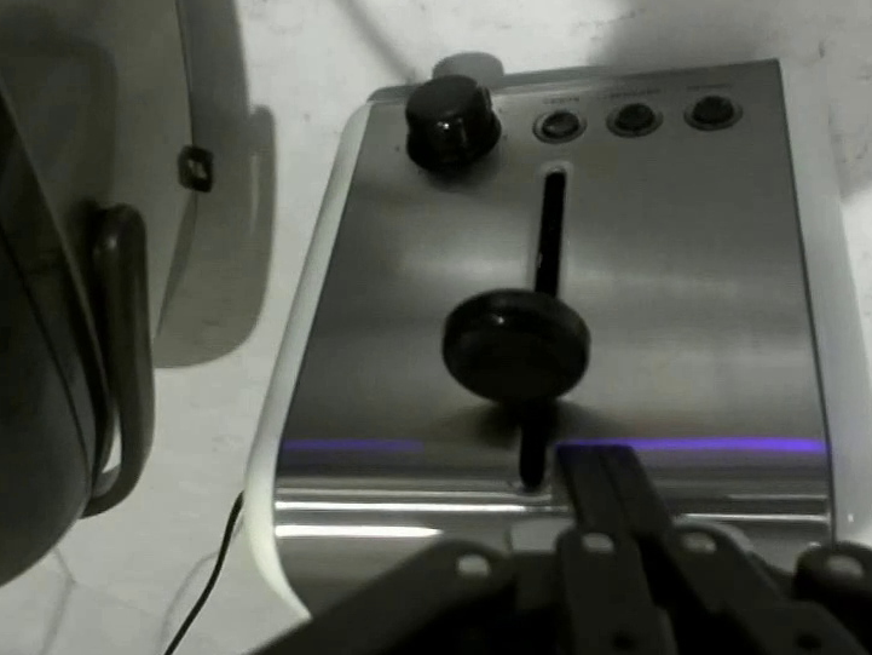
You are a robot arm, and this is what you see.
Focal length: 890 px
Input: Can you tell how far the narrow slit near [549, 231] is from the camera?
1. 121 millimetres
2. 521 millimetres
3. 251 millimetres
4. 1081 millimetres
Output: 3
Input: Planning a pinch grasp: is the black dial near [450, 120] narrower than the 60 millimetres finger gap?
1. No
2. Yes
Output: 2
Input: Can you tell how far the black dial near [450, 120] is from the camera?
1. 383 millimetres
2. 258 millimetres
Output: 2
